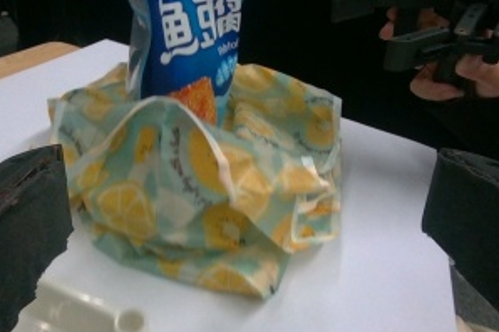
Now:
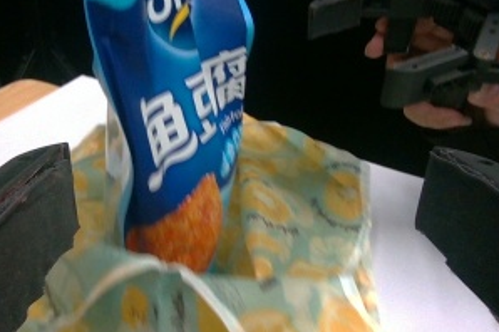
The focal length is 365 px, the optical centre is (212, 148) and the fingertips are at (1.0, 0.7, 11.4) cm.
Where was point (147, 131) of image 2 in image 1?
[162, 22]
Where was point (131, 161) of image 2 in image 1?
[149, 38]
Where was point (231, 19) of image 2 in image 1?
out of view
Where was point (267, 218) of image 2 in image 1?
[252, 130]
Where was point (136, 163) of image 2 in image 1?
[153, 40]
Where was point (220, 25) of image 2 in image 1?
out of view
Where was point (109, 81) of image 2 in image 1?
out of view
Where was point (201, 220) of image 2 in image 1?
[198, 112]
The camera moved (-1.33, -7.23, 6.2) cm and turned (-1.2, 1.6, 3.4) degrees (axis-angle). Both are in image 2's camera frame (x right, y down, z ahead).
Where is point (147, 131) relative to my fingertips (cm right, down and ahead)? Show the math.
Same point in image 1: (162, 22)
Lens distortion: small
With the camera's turn undone = (162, 22) rotated by (1.2, -1.6, -3.4) degrees = (143, 16)
Disparity in y = 16 - 131 = -115 px
Pixels from centre = 16 - 148 = -132 px
Depth = (focal length · move down - pixels from centre · move ahead) / disparity = (365 · (-7.23) - (-132) · 6.2) / (-115) = (-2638.95 - (-818.4)) / (-115) = -1820.55 / (-115) = 15.8 cm
Right of the camera = (x - centre x) · depth / focal length = (147 - 212) · 15.8 / 365 = -2.8 cm
Down from the camera = (y - centre y) · depth / focal length = (131 - 148) · 15.8 / 365 = -0.7 cm
From the fingertips = (right, down, depth) - fingertips = (-2.8, -0.7, 15.8) - (1.0, 0.7, 11.4) = (-3.8, -1.4, 4.4) cm
Would the fingertips close on that exact spot? no
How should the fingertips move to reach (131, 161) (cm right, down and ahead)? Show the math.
Same point in image 1: (149, 38)
Lens distortion: small
With the camera's turn undone = (149, 38) rotated by (1.2, -1.6, -3.4) degrees = (131, 33)
Disparity in y = 33 - 161 = -128 px
Pixels from centre = 33 - 148 = -115 px
Depth = (focal length · move down - pixels from centre · move ahead) / disparity = (365 · (-7.23) - (-115) · 6.2) / (-128) = (-2638.95 - (-713)) / (-128) = -1925.95 / (-128) = 15.0 cm
Right of the camera = (x - centre x) · depth / focal length = (131 - 212) · 15.0 / 365 = -3.3 cm
Down from the camera = (y - centre y) · depth / focal length = (161 - 148) · 15.0 / 365 = 0.5 cm
From the fingertips = (right, down, depth) - fingertips = (-3.3, 0.5, 15.0) - (1.0, 0.7, 11.4) = (-4.3, -0.2, 3.6) cm
Would the fingertips close on that exact spot? no
